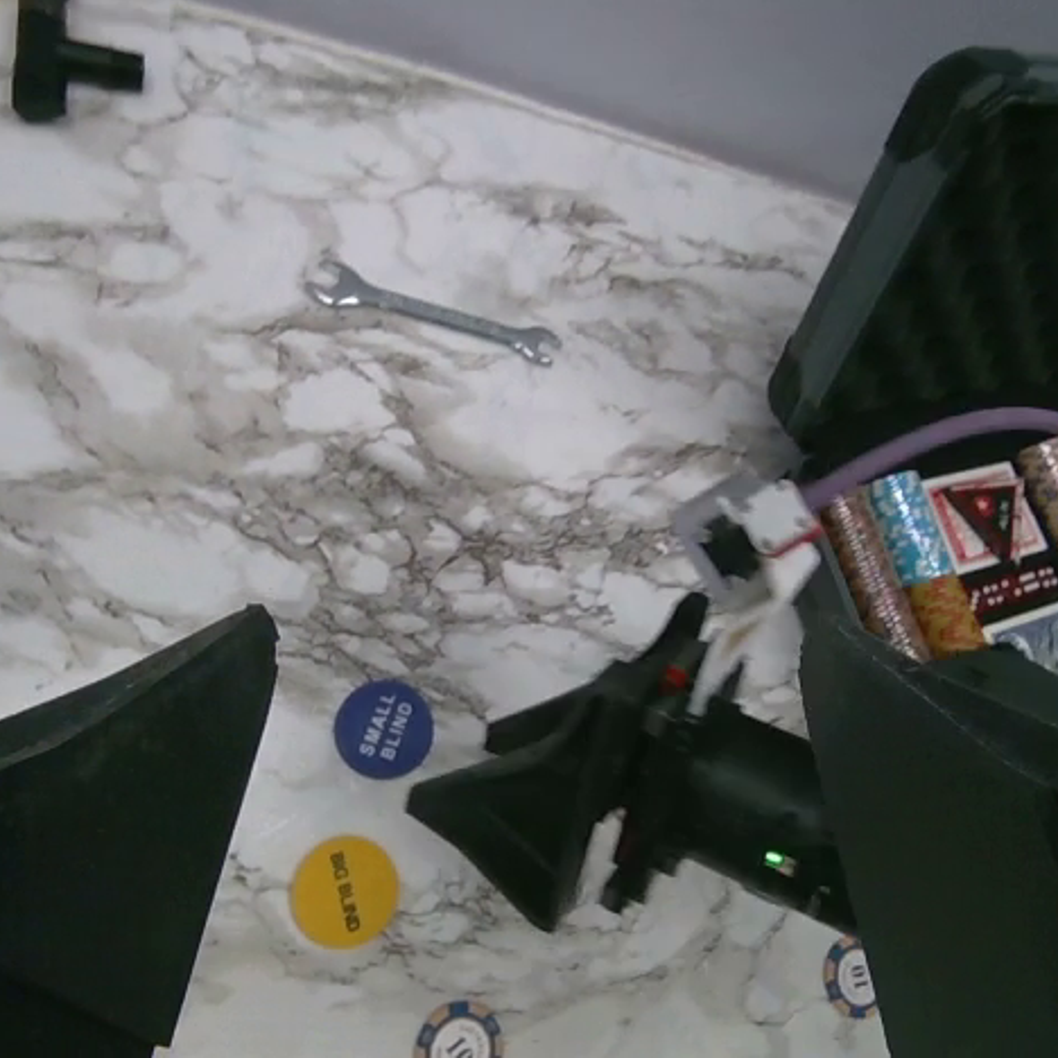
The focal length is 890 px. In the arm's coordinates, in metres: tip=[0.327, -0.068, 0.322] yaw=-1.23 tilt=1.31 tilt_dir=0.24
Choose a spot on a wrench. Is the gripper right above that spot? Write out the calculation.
Wrench: at (333, 283)
Going straight down, the gripper lands at: (329, 817)
Gap right in the image ~ -0.031 m
Gap up in the image ~ 0.290 m
Image right, in the arm's axes = (cos(yaw), sin(yaw)) = (cos(-1.23), sin(-1.23)) = (0.334, -0.942)
Image up, in the arm's axes = (-sin(yaw), cos(yaw)) = (0.942, 0.334)
Move = gap right * image right + gap up * image up = -0.031 * (0.334, -0.942) + 0.290 * (0.942, 0.334) = (0.263, 0.126) m
Goal = tip + move = (0.327, -0.068) + (0.263, 0.126) = (0.590, 0.058) m
Length of the move = sqrt(0.263**2 + 0.126**2) = 0.292 m
Lined up (within 0.02 m)? 0.292 >= 0.02, so no
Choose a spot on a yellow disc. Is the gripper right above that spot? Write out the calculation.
Yellow disc: at (344, 887)
Going straight down, the gripper lands at: (329, 817)
Gap right in the image ~ 0.010 m
Gap up in the image ~ -0.030 m
Image right, in the arm's axes = (cos(yaw), sin(yaw)) = (cos(-1.23), sin(-1.23)) = (0.334, -0.942)
Image up, in the arm's axes = (-sin(yaw), cos(yaw)) = (0.942, 0.334)
Move = gap right * image right + gap up * image up = 0.010 * (0.334, -0.942) + (-0.030) * (0.942, 0.334) = (-0.025, -0.019) m
Goal = tip + move = (0.327, -0.068) + (-0.025, -0.019) = (0.302, -0.087) m
Length of the move = sqrt((-0.025)**2 + (-0.019)**2) = 0.031 m
Lined up (within 0.02 m)? 0.031 >= 0.02, so no
